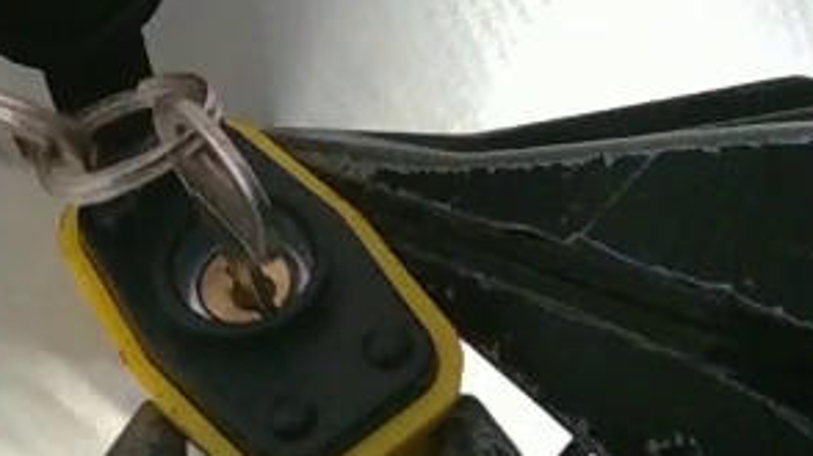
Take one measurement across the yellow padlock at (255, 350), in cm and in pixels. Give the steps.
Real size ≈ 2.9 cm
Opposite edges: (171, 420), (382, 246)
Size in pixels = √((382 - 171)² + (420 - 246)²) = 273 px
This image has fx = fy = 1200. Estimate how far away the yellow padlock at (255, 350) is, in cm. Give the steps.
Distance from the camera = focal length · real size / size in pixels = 1200 · 2.9 / 273 = 12.7 cm
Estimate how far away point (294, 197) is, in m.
0.131
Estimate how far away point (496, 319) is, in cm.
12.8
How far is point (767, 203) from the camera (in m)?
0.103
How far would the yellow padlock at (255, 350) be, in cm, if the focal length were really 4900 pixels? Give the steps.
Distance from the camera = focal length · real size / size in pixels = 4900 · 2.9 / 273 = 52.1 cm
